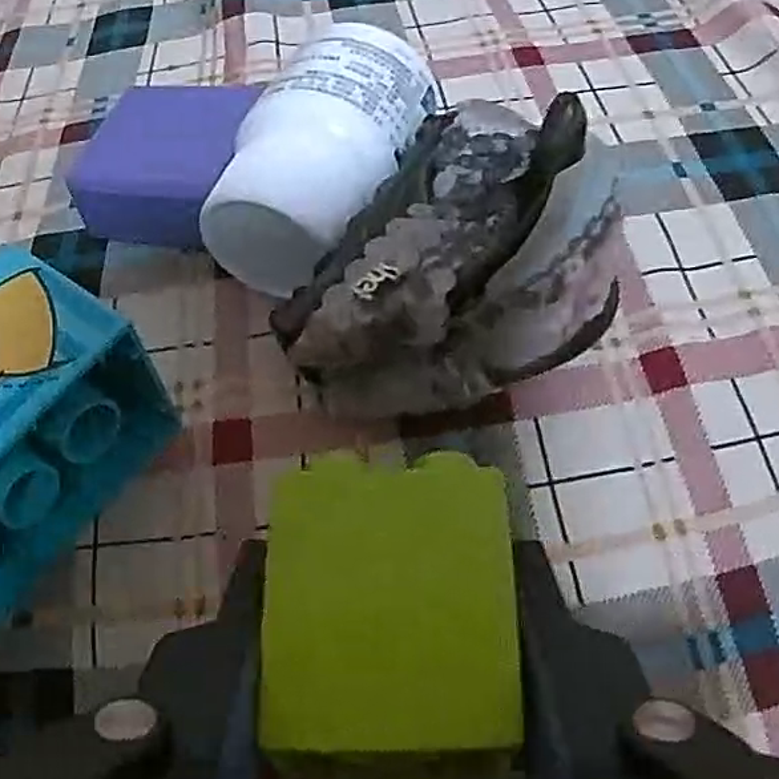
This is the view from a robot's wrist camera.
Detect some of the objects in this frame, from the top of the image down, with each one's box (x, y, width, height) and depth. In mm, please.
white pill bottle: [199, 23, 238, 275], 152 mm
purple block: [68, 86, 197, 164], 168 mm
gray scrunchie: [271, 93, 347, 324], 128 mm

